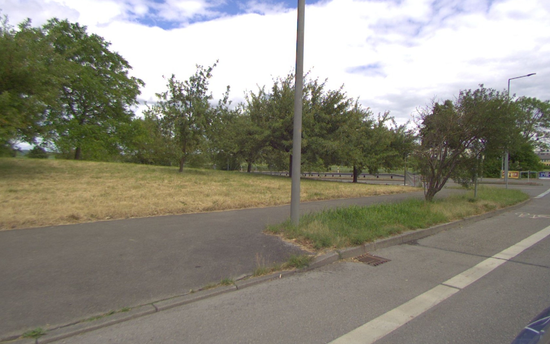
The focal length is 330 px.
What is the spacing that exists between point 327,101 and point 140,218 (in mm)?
13478

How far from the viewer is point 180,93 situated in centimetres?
1603

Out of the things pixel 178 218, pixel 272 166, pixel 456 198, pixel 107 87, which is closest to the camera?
pixel 178 218

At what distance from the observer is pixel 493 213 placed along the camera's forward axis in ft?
33.9

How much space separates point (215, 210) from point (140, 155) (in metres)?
29.5

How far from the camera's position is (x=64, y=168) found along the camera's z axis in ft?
41.6

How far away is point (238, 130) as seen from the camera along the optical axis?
18.9 m

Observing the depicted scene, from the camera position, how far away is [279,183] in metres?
14.7

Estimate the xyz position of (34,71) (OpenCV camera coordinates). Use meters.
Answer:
(-6.96, -2.79, 9.36)

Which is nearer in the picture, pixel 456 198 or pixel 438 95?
pixel 438 95

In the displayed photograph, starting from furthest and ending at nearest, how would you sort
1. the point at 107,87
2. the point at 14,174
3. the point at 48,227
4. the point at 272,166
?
the point at 272,166 → the point at 107,87 → the point at 14,174 → the point at 48,227

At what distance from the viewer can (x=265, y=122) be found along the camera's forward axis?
57.8ft

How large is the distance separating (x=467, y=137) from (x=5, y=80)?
1430cm

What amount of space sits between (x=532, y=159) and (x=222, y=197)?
55.6 meters

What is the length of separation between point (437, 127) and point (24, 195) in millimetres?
11314

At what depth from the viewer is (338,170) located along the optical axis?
59.1 m

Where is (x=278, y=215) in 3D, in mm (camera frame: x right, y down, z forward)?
(75, 1066, 8313)

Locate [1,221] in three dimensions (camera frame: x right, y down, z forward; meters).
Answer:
(-5.34, 0.93, 6.36)

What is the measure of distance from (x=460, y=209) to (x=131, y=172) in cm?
1210

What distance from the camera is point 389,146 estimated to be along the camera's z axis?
24276 millimetres

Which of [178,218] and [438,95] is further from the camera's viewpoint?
[438,95]

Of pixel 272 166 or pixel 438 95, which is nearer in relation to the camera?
pixel 438 95

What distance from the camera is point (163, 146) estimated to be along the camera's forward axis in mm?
33052
